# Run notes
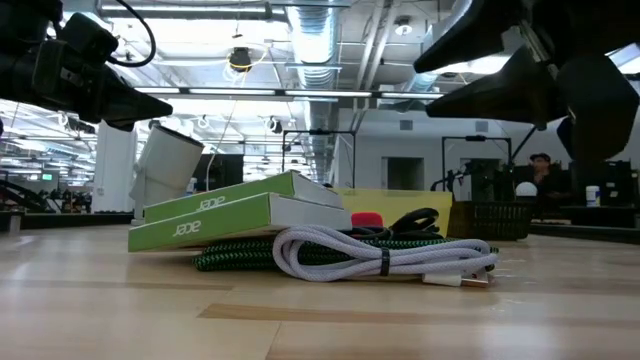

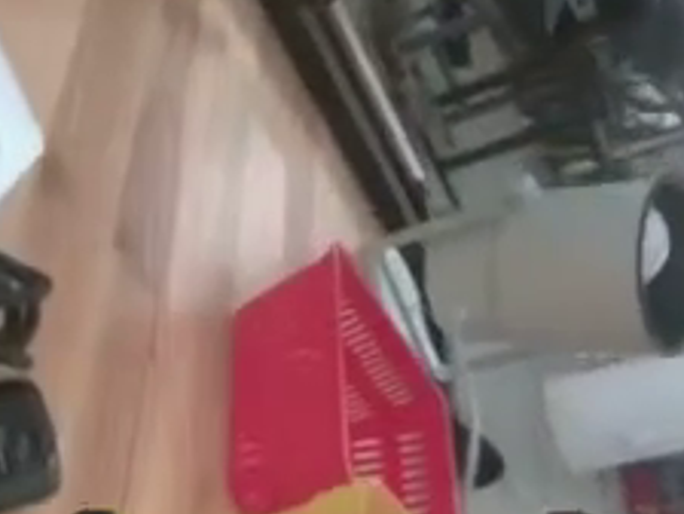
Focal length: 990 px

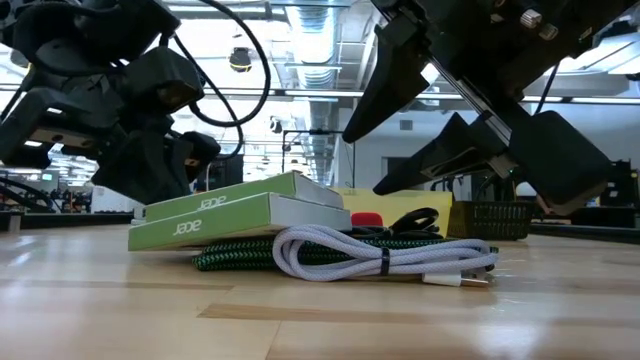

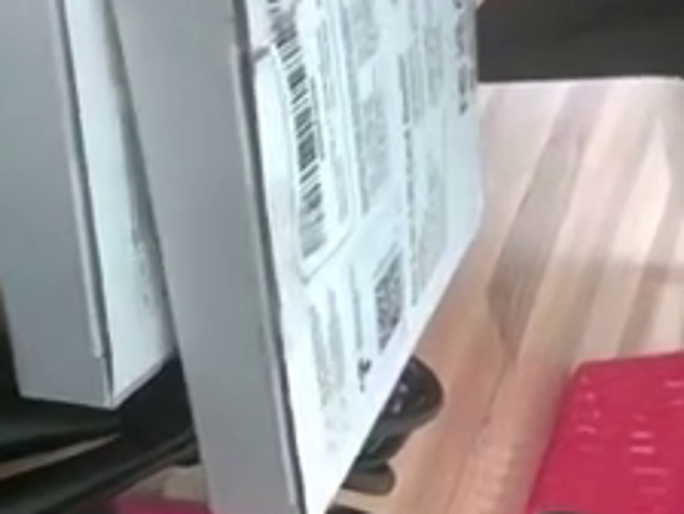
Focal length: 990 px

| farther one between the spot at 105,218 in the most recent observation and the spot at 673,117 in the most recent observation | the spot at 673,117 in the most recent observation |
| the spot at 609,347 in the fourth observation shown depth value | 0.434 metres |
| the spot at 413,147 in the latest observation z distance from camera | 0.178 metres |
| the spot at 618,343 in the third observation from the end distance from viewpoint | 0.605 metres |
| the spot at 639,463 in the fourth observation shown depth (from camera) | 0.351 metres |
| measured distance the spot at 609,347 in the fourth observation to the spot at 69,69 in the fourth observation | 0.357 metres |
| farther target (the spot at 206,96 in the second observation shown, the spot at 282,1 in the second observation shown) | the spot at 282,1 in the second observation shown |
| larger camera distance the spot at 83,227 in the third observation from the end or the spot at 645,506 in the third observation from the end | the spot at 645,506 in the third observation from the end |
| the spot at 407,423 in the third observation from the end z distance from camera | 0.520 metres |
